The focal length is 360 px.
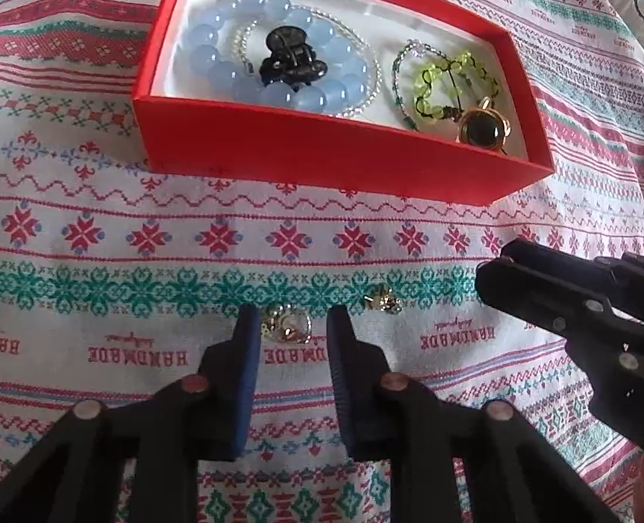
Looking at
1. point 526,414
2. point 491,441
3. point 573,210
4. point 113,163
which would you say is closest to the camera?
point 491,441

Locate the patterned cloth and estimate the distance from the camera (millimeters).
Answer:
[18,222], 100 millimeters

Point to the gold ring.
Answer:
(482, 131)

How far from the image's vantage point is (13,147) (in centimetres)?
9.9

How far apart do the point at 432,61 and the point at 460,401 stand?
6.45 inches

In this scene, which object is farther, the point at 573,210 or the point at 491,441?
the point at 573,210

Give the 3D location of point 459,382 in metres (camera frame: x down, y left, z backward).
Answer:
(0.058, -0.065, -0.153)

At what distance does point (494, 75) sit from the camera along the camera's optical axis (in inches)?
6.20

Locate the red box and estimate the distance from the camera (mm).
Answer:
(335, 153), 124 mm

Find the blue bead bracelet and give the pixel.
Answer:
[215,37]

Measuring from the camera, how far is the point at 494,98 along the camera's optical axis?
0.512ft

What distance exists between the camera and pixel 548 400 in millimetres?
171

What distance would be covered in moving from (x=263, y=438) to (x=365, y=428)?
68 millimetres

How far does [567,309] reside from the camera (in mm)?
97

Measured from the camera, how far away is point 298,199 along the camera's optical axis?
0.495 feet

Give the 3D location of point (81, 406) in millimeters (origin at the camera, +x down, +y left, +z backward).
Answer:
(35, 54, -63)

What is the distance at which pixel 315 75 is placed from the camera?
0.364ft

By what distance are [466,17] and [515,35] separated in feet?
0.564

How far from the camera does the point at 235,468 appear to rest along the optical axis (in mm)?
119

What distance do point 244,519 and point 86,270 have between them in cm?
11.5

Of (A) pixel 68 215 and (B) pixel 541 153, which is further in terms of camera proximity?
(B) pixel 541 153
